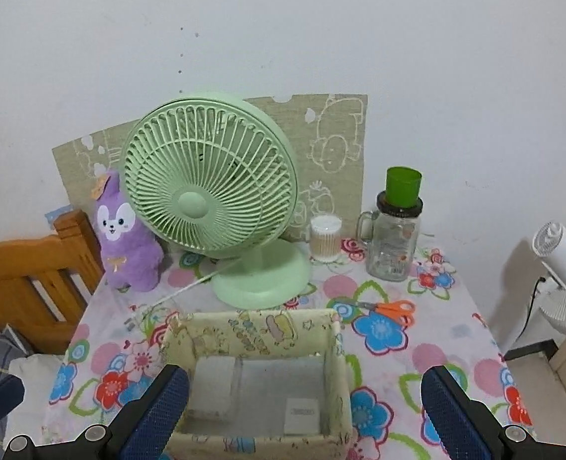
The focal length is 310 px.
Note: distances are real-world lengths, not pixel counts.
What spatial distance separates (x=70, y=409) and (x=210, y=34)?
2.001 feet

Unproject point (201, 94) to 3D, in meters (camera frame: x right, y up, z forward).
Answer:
(-0.082, 0.137, 0.278)

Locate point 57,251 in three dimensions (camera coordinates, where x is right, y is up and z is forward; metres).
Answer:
(-0.511, -0.022, 0.559)

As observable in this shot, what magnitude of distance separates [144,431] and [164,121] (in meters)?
0.291

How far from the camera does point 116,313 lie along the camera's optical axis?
1.593ft

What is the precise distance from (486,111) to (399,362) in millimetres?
490

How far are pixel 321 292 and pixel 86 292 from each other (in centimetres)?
60.0

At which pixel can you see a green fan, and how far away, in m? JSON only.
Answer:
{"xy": [207, 202], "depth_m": 0.321}

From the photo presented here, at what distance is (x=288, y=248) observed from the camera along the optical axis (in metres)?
0.557

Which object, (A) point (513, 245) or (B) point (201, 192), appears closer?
(B) point (201, 192)

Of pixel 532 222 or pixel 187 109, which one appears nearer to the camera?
pixel 187 109

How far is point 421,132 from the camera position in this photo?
0.504m

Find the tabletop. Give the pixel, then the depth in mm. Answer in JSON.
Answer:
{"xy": [446, 342], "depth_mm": 378}

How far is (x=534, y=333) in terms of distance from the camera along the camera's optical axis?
935 millimetres

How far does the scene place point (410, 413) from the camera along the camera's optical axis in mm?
297

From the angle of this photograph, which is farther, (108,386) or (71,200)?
(71,200)

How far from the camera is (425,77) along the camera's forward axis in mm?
448

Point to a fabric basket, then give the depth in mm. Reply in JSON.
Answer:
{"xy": [257, 446], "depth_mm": 207}

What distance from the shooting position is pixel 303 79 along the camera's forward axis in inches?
18.03

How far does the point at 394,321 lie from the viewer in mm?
422
